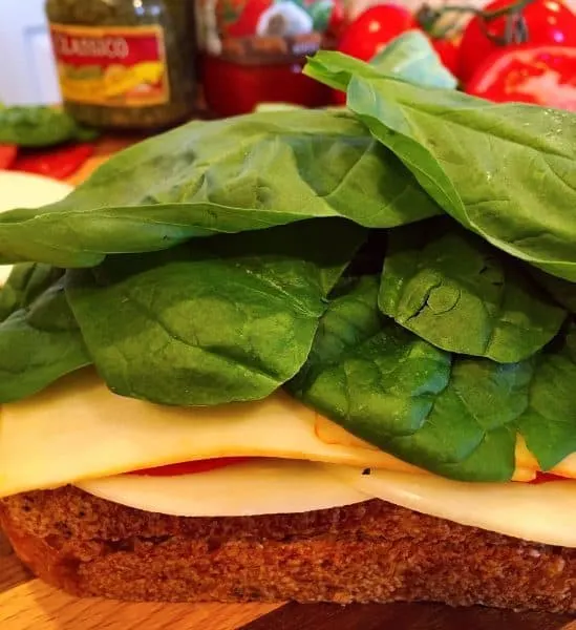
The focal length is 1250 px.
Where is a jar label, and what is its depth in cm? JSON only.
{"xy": [111, 64], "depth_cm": 50.7}
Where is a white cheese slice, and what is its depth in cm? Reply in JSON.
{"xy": [232, 490], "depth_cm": 27.0}
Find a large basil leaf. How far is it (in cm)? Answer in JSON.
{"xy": [211, 312], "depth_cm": 25.3}
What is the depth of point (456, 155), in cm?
25.6
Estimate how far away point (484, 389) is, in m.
0.256
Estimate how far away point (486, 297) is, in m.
0.260
